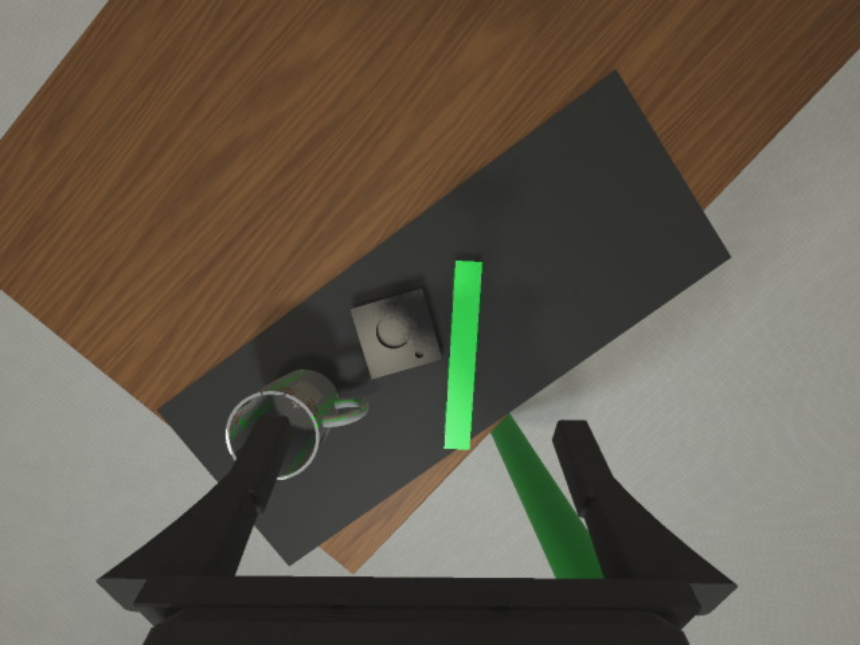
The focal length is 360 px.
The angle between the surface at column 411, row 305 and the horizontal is 0°.
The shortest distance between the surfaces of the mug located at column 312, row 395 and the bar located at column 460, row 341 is 8.3cm.
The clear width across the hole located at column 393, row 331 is 3.5cm.
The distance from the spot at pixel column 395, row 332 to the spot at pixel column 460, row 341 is 6.8cm.
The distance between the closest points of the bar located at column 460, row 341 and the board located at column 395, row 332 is 0.8cm.
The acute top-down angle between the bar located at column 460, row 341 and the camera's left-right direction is 87°.
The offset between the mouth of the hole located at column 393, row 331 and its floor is 0.9cm.
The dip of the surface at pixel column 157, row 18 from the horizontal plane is 0°.
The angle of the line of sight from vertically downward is 6°.
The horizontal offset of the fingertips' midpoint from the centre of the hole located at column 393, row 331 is 3.1cm.
